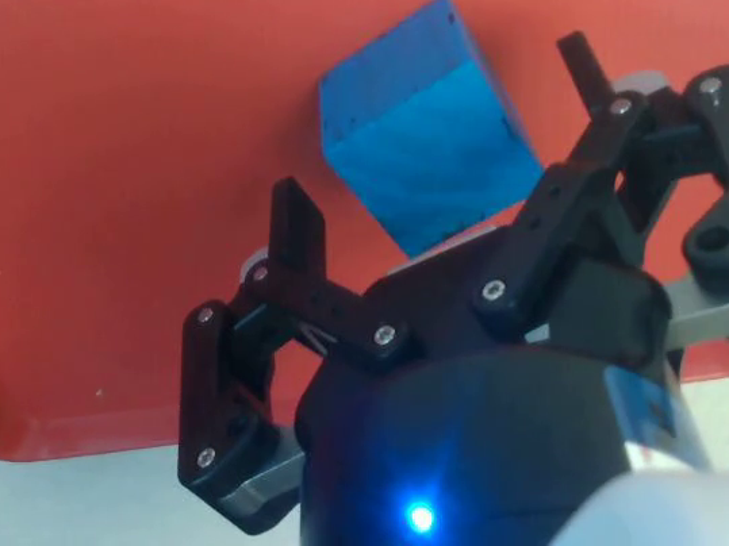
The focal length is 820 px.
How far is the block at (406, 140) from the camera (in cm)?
22.7
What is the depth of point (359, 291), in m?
0.33
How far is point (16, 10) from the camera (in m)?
0.26
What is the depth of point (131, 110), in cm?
27.7
